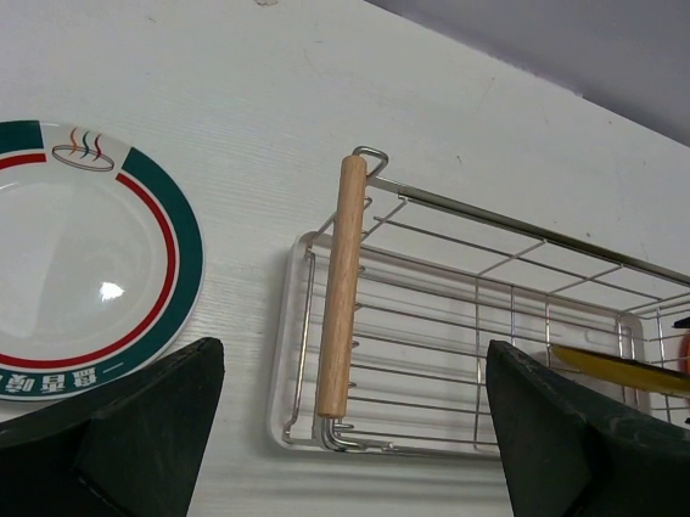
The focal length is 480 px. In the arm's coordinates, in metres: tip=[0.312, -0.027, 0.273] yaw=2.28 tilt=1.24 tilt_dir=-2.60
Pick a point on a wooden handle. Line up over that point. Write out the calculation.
Wooden handle: pixel (338, 286)
Where the gripper would land: (216, 409)
Offset right in the picture ≈ 0.027 m
Offset up in the picture ≈ 0.050 m
Picture right, in the arm's axes = (cos(yaw), sin(yaw)) = (cos(2.28), sin(2.28)) = (-0.651, 0.759)
Picture up, in the arm's axes = (-sin(yaw), cos(yaw)) = (-0.759, -0.651)
Move = offset right × picture right + offset up × picture up = 0.027 × (-0.651, 0.759) + 0.050 × (-0.759, -0.651) = (-0.056, -0.012) m
Target = tip + move = (0.312, -0.027) + (-0.056, -0.012) = (0.256, -0.039) m
Length of the move = √((-0.056)² + (-0.012)²) = 0.057 m
Lined up already (within 0.02 m)? 0.057 ≥ 0.02, so no
